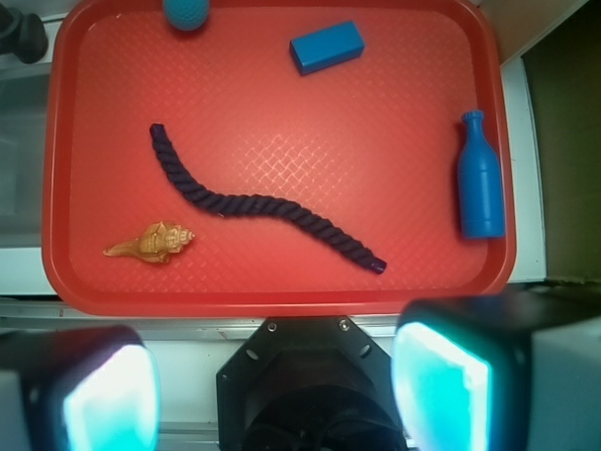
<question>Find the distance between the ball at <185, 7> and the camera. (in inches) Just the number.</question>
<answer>10.8</answer>
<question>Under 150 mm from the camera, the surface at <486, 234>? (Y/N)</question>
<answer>N.</answer>
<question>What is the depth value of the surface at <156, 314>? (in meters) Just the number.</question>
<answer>0.273</answer>
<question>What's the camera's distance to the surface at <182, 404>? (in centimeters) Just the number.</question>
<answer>28.3</answer>
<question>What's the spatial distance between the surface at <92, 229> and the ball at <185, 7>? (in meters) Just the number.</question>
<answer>0.216</answer>
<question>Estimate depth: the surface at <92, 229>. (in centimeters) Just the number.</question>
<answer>28.0</answer>
